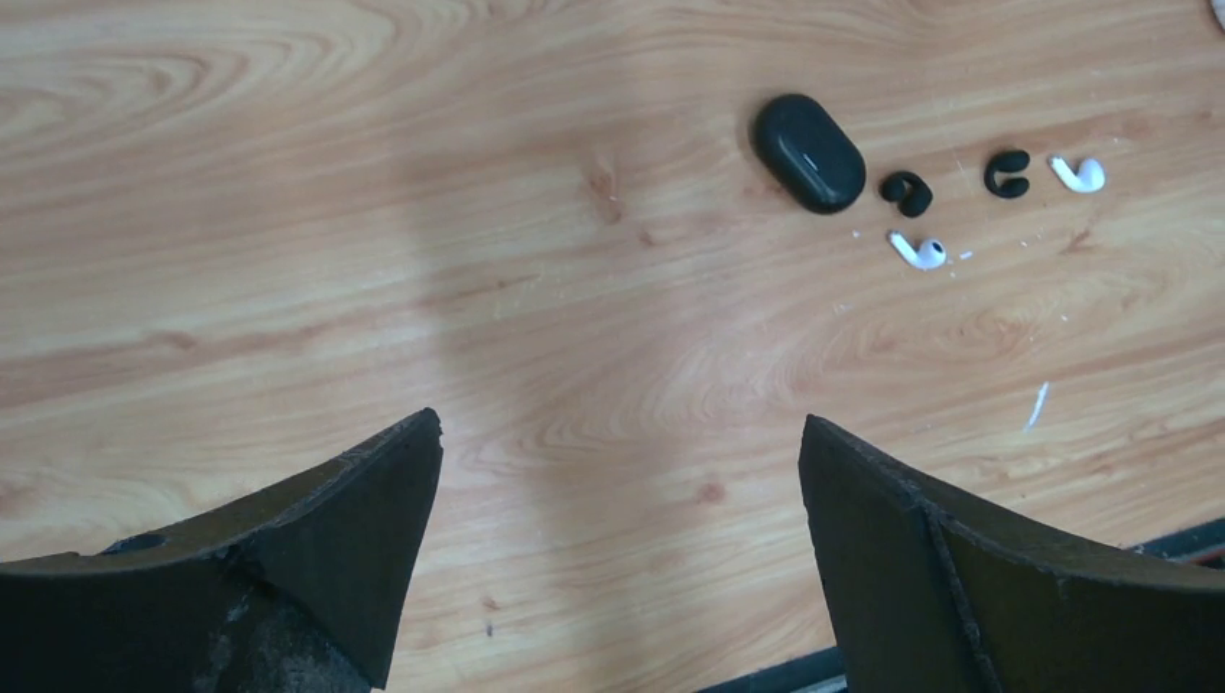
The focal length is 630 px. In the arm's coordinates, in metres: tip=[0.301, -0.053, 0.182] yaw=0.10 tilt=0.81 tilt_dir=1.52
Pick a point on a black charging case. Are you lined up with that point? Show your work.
Black charging case: pixel (806, 152)
Where the gripper would land, going straight down: (564, 355)
Offset right in the picture ≈ 0.115 m
Offset up in the picture ≈ 0.103 m
Picture right, in the arm's axes = (cos(yaw), sin(yaw)) = (cos(0.10), sin(0.10)) = (0.995, 0.100)
Picture up, in the arm's axes = (-sin(yaw), cos(yaw)) = (-0.100, 0.995)
Move = offset right × picture right + offset up × picture up = 0.115 × (0.995, 0.100) + 0.103 × (-0.100, 0.995) = (0.104, 0.114) m
Target = tip + move = (0.301, -0.053) + (0.104, 0.114) = (0.405, 0.061) m
Length of the move = √(0.104² + 0.114²) = 0.154 m
Lined up (within 0.02 m)? 0.154 ≥ 0.02, so no
